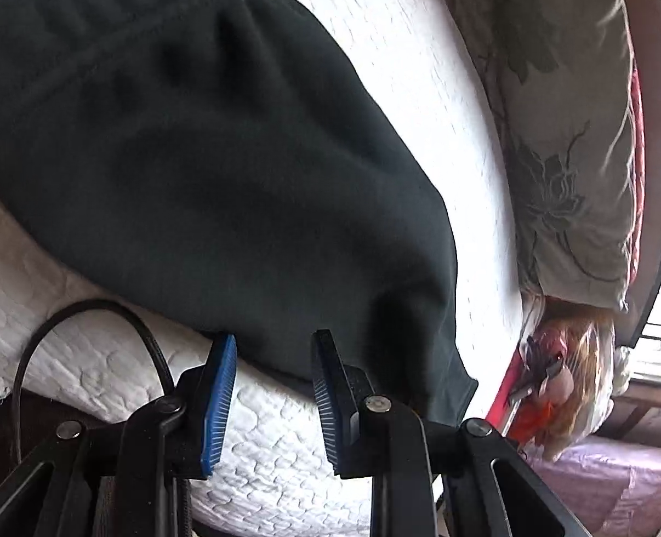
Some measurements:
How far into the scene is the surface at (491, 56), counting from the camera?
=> 36.6 cm
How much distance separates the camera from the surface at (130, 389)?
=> 13.3 cm
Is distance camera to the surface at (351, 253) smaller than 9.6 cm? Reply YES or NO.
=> NO
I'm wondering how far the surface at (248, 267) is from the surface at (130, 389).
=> 8.4 cm
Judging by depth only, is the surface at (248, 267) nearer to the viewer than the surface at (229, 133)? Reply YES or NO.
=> NO
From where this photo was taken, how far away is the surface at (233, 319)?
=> 13.5 cm
